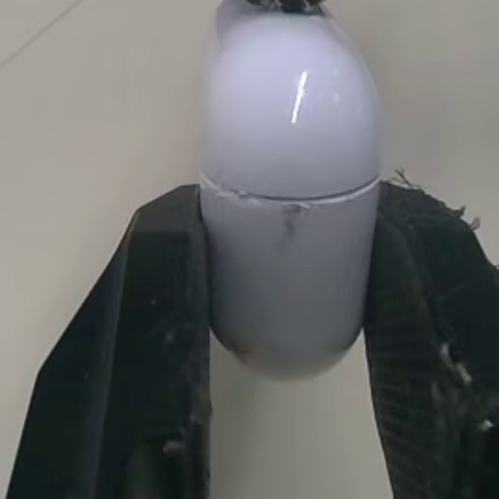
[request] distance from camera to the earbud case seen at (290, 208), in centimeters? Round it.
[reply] 7 cm
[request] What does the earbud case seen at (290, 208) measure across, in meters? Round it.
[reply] 0.02 m
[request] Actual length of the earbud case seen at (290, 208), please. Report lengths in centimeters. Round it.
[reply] 4 cm
